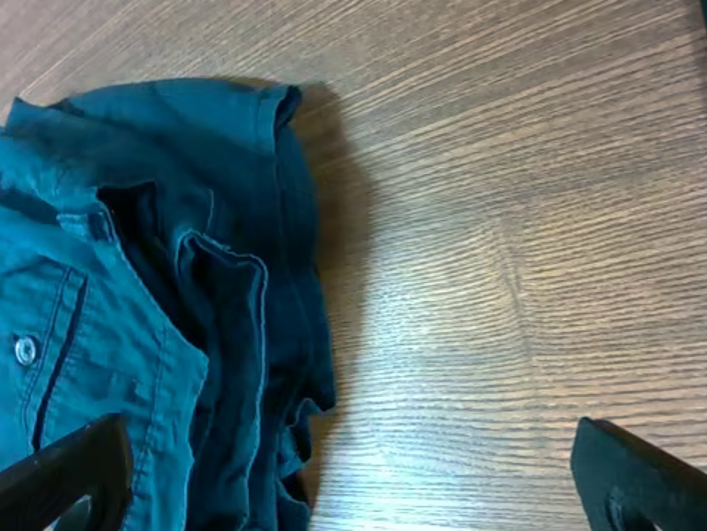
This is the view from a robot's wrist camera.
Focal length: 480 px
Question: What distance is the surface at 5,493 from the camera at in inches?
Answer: 2.5 in

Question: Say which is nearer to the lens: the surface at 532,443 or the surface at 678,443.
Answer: the surface at 678,443

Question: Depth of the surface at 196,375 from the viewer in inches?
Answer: 7.4 in

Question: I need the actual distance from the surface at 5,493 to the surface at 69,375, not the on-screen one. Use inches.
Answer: 6.5 in

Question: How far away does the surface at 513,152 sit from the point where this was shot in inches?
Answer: 7.1 in

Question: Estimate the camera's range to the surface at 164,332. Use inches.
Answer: 7.6 in

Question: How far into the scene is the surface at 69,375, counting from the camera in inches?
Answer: 8.2 in

